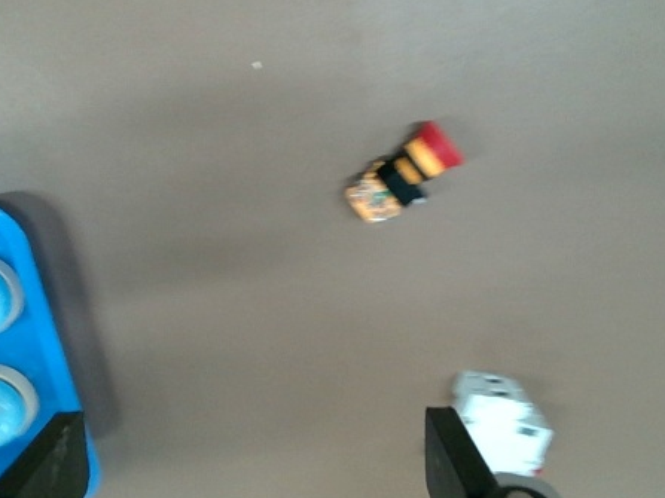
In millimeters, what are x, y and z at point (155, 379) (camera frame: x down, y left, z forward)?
(108, 146, 473)

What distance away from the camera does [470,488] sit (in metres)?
0.119

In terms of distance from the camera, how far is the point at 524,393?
482mm

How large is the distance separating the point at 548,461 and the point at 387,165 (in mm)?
295

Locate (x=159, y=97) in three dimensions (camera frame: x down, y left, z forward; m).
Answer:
(-0.109, 0.124, 0.398)

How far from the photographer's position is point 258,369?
18.55 inches

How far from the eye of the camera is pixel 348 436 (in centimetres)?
49.3

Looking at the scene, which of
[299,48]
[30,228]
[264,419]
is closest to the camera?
[299,48]

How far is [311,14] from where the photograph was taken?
0.382m

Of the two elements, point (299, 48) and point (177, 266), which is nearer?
point (299, 48)

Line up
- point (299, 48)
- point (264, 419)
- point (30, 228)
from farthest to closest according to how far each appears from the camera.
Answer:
point (264, 419) > point (30, 228) > point (299, 48)

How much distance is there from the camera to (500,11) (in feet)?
1.262

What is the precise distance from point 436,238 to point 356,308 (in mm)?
82

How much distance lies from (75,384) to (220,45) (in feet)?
0.993

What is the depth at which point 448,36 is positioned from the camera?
0.389 meters

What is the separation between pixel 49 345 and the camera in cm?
42.5

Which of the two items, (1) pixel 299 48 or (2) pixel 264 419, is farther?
(2) pixel 264 419

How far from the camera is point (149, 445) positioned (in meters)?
0.494

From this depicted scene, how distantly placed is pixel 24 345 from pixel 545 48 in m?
0.456

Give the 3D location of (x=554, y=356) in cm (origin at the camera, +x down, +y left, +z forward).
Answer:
(8.4, -17.4, 47.1)

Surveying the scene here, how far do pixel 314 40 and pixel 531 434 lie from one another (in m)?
0.332

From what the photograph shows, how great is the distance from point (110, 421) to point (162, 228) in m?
0.182

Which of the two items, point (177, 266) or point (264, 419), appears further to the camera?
point (264, 419)
